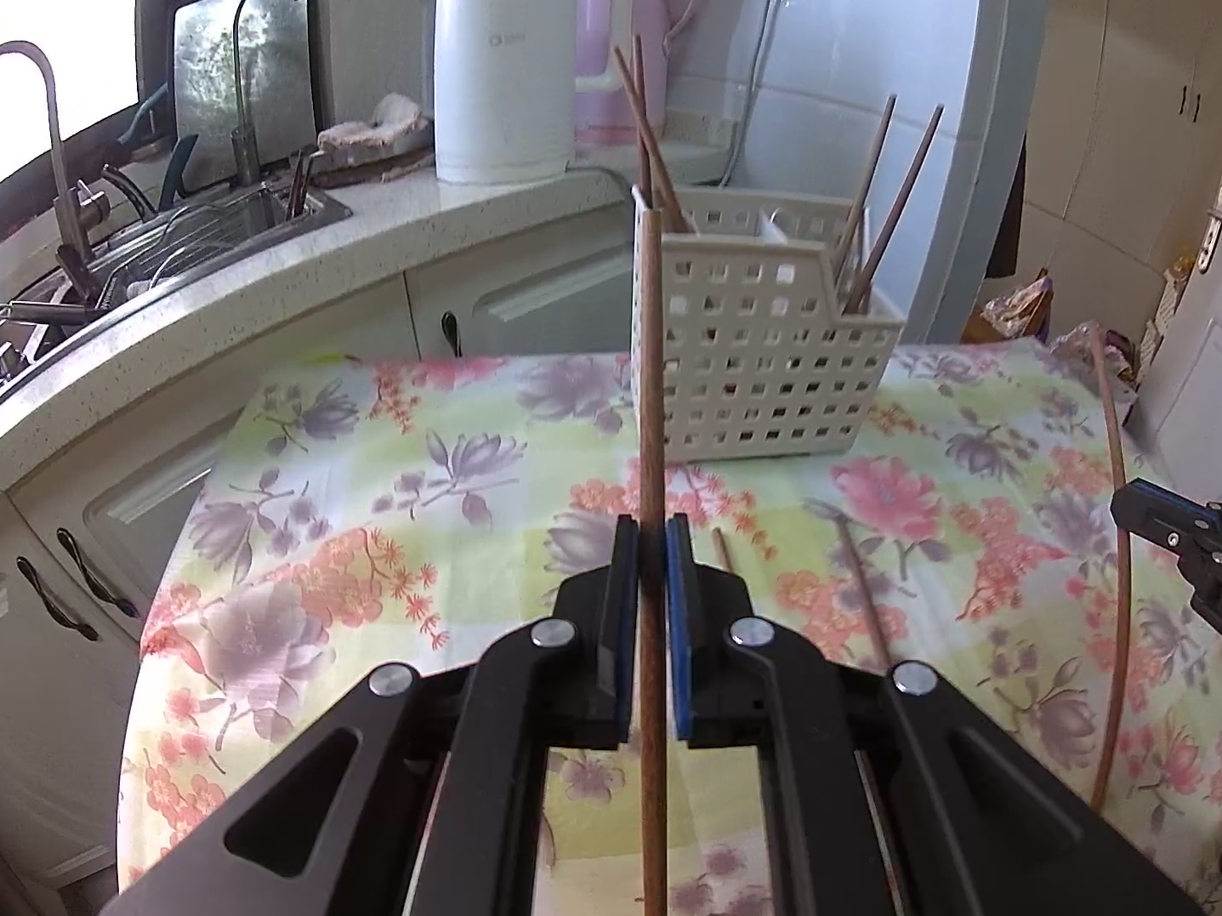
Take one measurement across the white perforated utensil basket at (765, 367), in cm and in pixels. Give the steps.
Physical span ~ 16.3 cm
Opposite edges: (781, 194), (785, 454)
Apparent span = sqrt((785 - 781)**2 + (454 - 194)**2) = 260 px
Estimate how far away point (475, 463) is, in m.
0.308
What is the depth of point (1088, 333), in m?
1.454
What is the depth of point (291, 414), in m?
0.326
